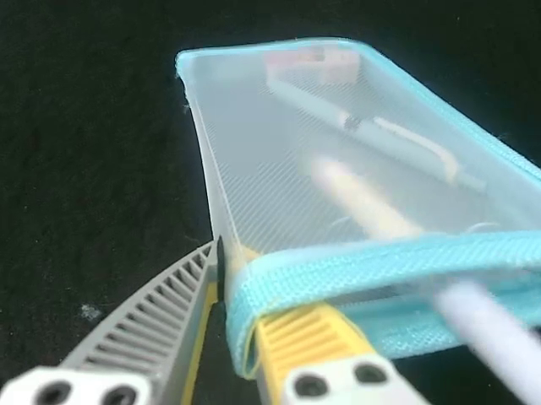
which of point (120, 202) and point (351, 260) does the camera see from farther away
Reply in plain English.
Given point (120, 202) and point (351, 260), the farther one from the lens is point (120, 202).
What's the range from the camera to the pen @ (371, 131)? Reply in plain English.
The pen @ (371, 131) sits 23.6 centimetres from the camera.
For point (39, 39) and point (428, 335), how much farther from the camera is the first? Reply in plain English.
The depth of point (39, 39) exceeds that of point (428, 335) by 16.9 centimetres.
What is the range offset of point (211, 15) behind point (90, 279)? Reply in plain English.
The depth gap between point (90, 279) and the farther point (211, 15) is 5.0 centimetres.
If I'm looking through this camera, how far away is point (465, 332)? Reply in plain English.
Point (465, 332) lies at roughly 11.8 centimetres from the camera.
Find the distance between the pen @ (371, 131) and point (351, 260). Reply in plain English.
The actual distance between the pen @ (371, 131) and point (351, 260) is close to 14.8 centimetres.
Compute the norm of the vector from point (39, 39) to point (120, 202). Reply in plain English.
Between point (39, 39) and point (120, 202), the distance is 14.9 centimetres.
